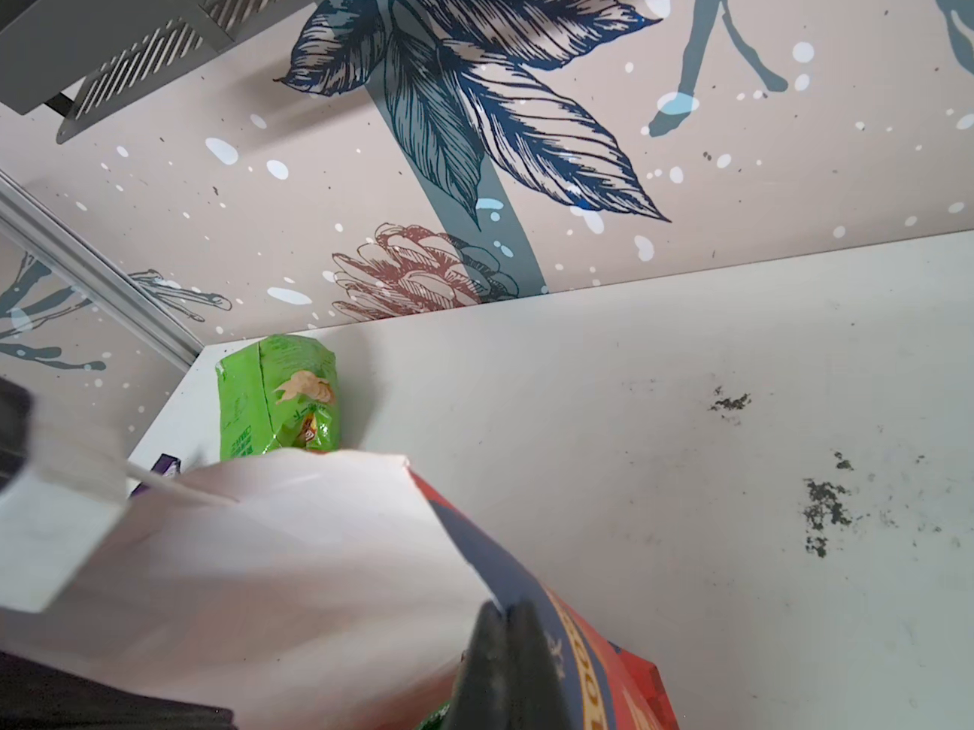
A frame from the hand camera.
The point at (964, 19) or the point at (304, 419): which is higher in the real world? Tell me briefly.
It's the point at (964, 19).
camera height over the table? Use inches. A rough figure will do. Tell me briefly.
It's 14 inches up.
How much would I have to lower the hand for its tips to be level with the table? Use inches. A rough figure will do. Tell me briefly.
The drop is 10 inches.
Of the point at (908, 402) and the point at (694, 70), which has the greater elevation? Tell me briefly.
The point at (694, 70) is higher.
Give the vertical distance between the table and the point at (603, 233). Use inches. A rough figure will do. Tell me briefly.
Its height is 2 inches.
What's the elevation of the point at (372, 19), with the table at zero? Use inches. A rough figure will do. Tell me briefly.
It's 11 inches up.
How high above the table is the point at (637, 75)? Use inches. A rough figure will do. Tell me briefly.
It's 7 inches up.
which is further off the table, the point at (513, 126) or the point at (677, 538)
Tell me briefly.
The point at (513, 126) is higher.
